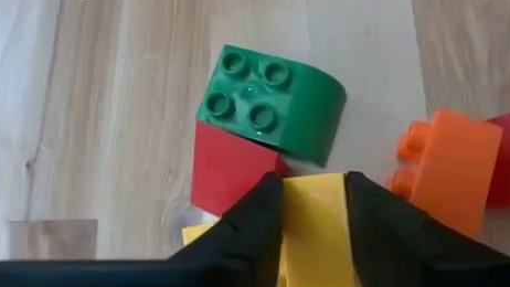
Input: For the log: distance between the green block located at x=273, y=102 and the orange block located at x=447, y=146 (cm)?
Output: 5.6 cm
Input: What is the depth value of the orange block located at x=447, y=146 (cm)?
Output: 10.9 cm
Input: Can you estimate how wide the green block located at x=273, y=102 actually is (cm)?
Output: 2.9 cm
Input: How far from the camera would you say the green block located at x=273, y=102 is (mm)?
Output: 116 mm
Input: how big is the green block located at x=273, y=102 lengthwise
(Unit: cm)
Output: 4.6 cm
